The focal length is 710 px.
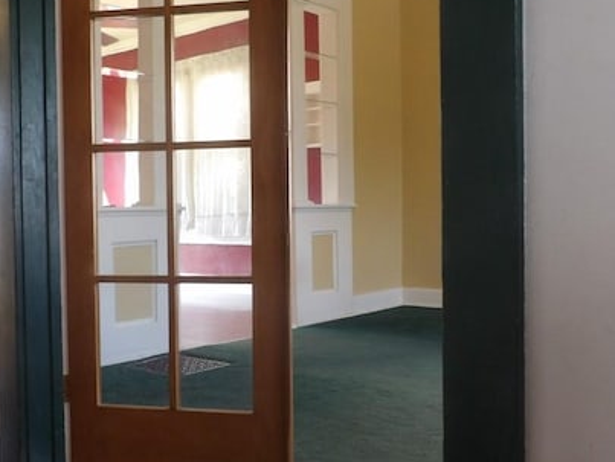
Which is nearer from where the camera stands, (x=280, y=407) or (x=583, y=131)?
(x=583, y=131)

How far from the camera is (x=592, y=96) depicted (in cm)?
106

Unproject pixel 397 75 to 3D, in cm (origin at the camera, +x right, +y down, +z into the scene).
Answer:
(70, -121, 558)

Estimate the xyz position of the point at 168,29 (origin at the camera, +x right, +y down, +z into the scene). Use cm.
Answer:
(-39, -56, 198)

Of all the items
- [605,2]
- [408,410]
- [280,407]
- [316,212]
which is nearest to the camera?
[605,2]

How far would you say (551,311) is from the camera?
1100 millimetres

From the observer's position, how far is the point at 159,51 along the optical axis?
2004 millimetres

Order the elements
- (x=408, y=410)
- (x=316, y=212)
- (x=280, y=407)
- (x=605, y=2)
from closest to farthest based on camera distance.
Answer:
(x=605, y=2) → (x=280, y=407) → (x=408, y=410) → (x=316, y=212)

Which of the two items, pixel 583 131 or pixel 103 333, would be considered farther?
pixel 103 333

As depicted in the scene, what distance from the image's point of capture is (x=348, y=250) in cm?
513

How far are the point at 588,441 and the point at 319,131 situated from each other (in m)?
4.12

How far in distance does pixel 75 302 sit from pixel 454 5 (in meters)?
1.34

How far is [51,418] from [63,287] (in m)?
0.37

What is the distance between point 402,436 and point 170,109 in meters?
1.29

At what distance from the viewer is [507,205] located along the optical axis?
111 cm

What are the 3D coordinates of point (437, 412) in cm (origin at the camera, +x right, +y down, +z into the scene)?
(48, 67, 264)

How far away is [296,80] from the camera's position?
4748mm

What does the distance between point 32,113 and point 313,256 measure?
10.2ft

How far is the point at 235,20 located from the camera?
193 centimetres

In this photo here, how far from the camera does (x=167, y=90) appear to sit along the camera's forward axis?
1998 mm

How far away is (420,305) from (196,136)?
12.8ft

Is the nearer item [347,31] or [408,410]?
[408,410]

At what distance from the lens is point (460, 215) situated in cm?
116
